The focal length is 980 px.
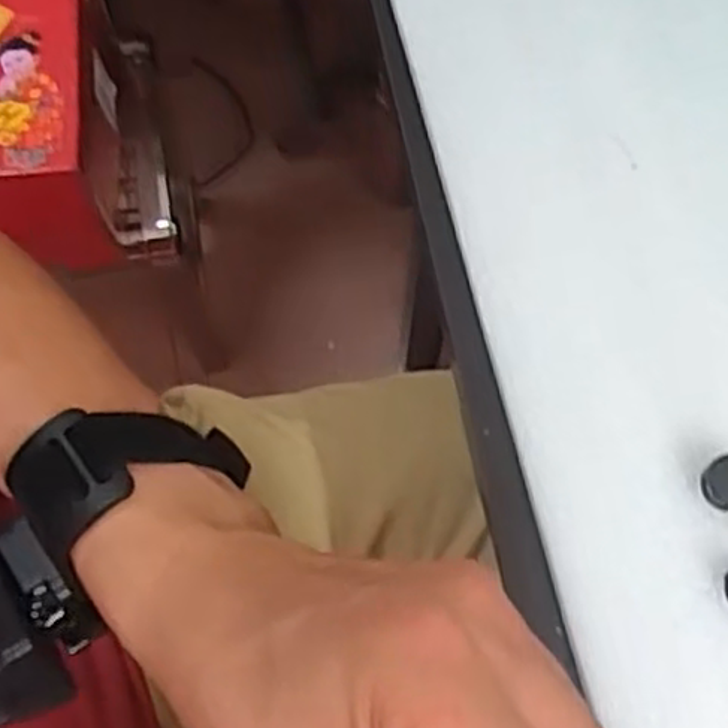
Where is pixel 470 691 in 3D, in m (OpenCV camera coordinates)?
(0.023, 0.072, 0.209)

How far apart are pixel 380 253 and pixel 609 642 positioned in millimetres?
857

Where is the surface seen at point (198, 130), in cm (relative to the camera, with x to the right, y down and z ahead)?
(-19.7, -27.6, 121.3)

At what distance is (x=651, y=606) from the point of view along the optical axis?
0.30 m

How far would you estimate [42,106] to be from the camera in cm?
71.7

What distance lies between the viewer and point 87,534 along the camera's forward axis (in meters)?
0.27

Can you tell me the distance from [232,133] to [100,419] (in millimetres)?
971

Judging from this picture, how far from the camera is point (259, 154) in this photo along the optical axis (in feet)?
3.94

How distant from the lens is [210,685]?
237mm

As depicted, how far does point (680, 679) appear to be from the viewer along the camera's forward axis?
28.8cm

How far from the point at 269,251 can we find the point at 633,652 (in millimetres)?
958

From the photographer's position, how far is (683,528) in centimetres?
30.4

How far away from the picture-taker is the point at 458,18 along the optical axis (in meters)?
0.38

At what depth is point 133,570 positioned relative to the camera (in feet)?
0.86

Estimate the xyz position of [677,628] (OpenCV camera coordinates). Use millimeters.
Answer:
(97, 82, 294)

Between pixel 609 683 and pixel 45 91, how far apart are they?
0.60 meters
